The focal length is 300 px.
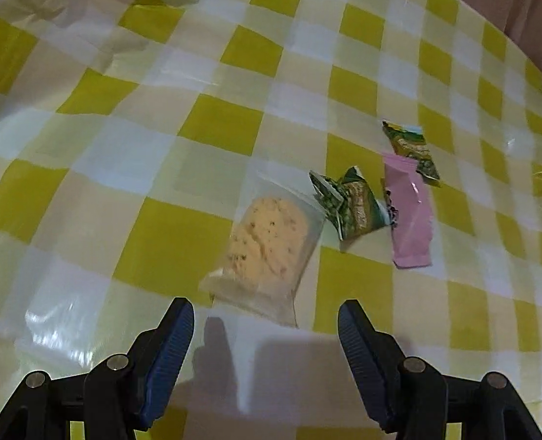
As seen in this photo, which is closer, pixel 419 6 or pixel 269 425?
pixel 269 425

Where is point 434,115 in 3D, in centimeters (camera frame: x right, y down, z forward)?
(19.2, -12.3, 30.3)

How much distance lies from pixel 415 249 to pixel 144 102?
23.1cm

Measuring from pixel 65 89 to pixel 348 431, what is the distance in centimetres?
31.4

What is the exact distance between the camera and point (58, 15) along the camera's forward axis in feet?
0.53

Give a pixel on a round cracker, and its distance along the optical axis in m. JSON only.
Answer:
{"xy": [267, 248], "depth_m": 0.157}

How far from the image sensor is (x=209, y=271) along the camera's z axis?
15.7cm

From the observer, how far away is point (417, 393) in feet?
0.20

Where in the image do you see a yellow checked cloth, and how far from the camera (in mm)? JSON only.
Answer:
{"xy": [152, 143], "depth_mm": 189}

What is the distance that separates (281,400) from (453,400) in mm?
93

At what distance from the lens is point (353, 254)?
0.617 ft

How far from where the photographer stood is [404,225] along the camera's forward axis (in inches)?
7.92

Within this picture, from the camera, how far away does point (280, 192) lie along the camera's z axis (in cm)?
19.7

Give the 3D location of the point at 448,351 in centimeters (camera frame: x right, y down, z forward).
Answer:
(12.4, 9.1, 17.0)

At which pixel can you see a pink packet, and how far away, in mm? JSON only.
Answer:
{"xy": [408, 211], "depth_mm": 202}

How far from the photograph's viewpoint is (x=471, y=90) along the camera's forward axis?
1.040 ft

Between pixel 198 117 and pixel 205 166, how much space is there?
0.158 feet

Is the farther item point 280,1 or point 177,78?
point 280,1

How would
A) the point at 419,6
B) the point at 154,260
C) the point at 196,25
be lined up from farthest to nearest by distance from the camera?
the point at 419,6 → the point at 196,25 → the point at 154,260

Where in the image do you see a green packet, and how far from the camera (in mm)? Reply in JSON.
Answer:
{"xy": [355, 202], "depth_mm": 196}

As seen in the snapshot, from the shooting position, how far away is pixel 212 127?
21.2 cm
